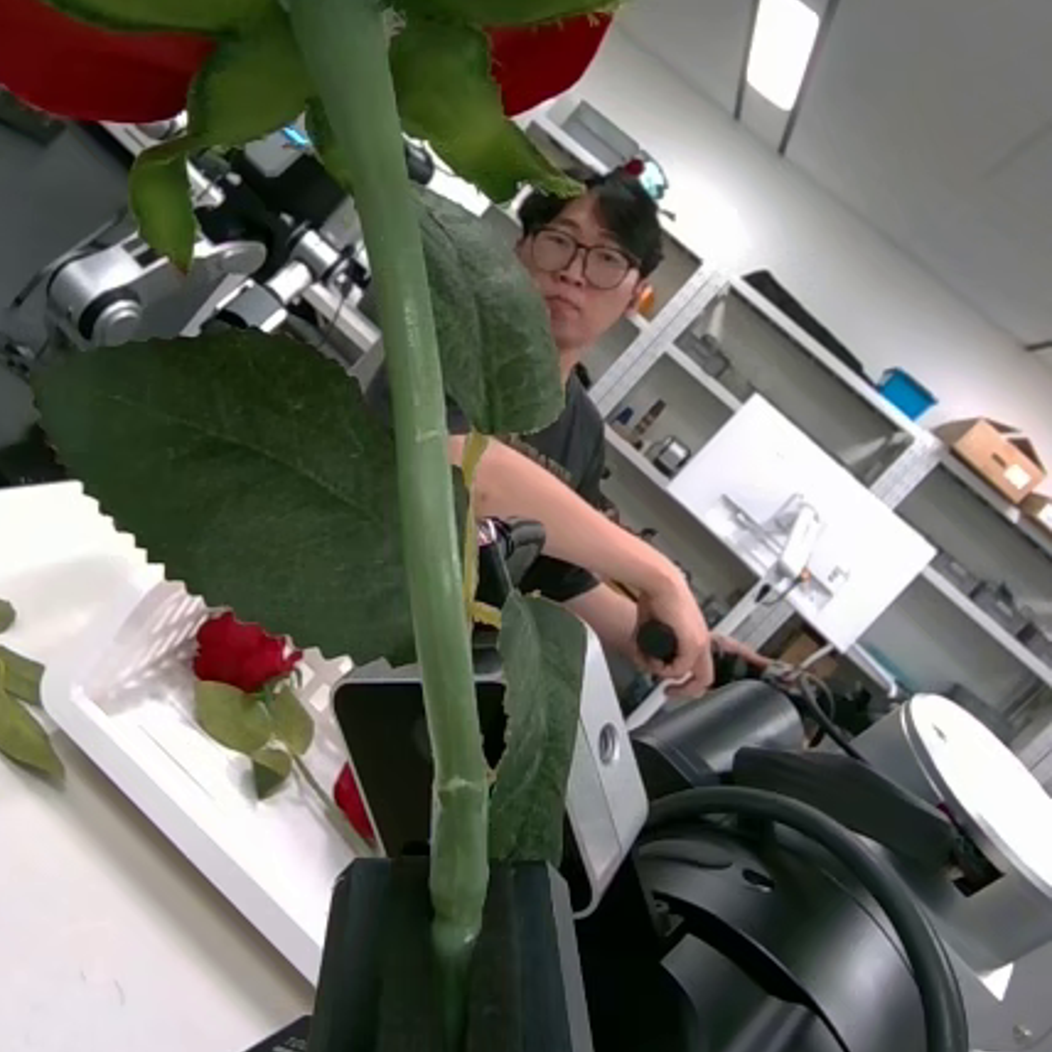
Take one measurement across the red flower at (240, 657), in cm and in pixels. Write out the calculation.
Real size ≈ 6.7 cm
Edges: (198, 637), (278, 675)
Size in pixels = √((278 − 198)² + (675 − 637)²) = 89 px
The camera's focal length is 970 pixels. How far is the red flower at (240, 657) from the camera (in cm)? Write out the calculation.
Depth = focal length × real size / size in pixels = 970 × 6.7 / 89 = 73.0 cm
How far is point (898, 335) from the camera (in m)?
5.433
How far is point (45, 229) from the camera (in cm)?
397.8
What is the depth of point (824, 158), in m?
5.266
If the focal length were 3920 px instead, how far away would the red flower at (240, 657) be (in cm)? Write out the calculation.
Depth = focal length × real size / size in pixels = 3920 × 6.7 / 89 = 295.1 cm
